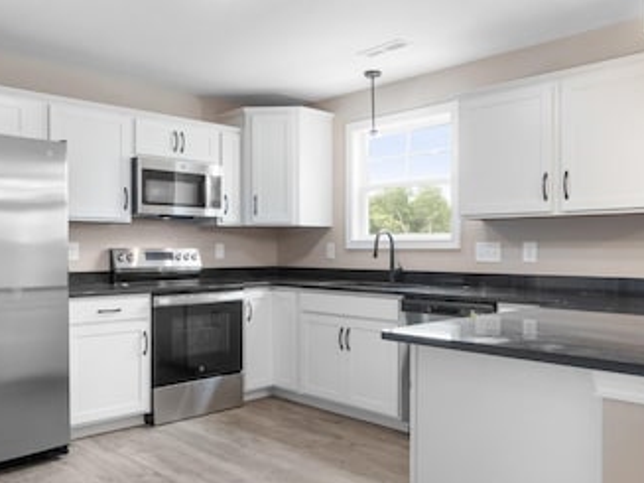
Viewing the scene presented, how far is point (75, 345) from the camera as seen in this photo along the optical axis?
129 inches

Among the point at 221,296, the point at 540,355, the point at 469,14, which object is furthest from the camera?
the point at 221,296

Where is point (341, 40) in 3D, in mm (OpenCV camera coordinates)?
(98, -1159, 3557)

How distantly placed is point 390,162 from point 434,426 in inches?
118

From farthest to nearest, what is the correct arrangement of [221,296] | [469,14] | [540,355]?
[221,296], [469,14], [540,355]

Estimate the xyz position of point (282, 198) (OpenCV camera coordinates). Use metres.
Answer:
(-0.31, -0.32, 4.55)

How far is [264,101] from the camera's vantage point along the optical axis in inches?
193

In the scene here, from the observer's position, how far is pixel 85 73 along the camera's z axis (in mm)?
4011

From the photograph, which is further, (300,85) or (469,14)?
(300,85)

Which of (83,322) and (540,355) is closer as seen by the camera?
(540,355)

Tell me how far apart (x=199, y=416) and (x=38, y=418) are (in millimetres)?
1150

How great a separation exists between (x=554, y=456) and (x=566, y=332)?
1.31 ft

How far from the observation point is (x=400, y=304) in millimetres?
3682

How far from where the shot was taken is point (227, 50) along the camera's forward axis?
3.64m

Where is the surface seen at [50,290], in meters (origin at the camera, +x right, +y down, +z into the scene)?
(-1.43, 0.26, 3.01)

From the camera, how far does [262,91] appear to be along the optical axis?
4.62m

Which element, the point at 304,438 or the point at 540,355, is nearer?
the point at 540,355

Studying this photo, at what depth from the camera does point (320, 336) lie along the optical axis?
412 centimetres

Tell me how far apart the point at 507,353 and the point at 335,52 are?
2688 millimetres

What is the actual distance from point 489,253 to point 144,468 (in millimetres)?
2438

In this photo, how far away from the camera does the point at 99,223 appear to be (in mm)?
4022

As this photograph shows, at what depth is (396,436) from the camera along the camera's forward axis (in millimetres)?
3645

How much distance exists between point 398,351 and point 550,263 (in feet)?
3.34
